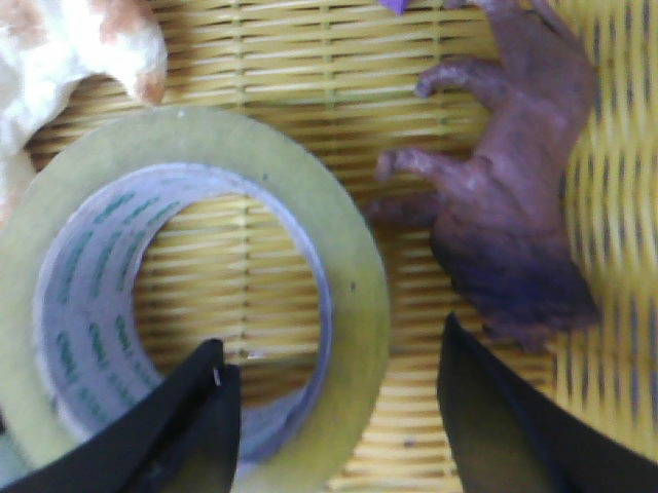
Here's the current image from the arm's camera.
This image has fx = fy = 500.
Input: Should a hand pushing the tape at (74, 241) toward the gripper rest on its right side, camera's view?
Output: no
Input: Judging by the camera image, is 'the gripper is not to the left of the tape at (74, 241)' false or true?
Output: true
